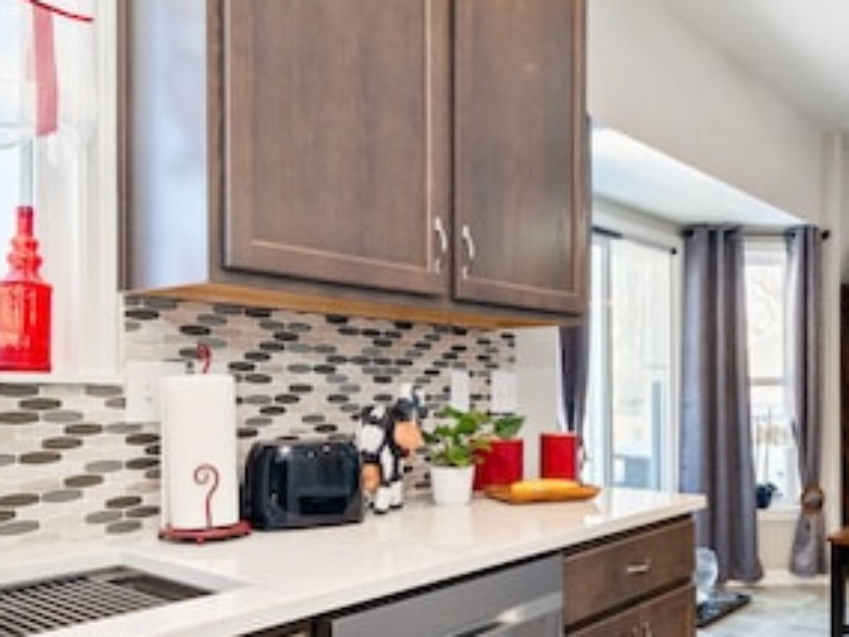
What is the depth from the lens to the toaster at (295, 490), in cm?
169.7
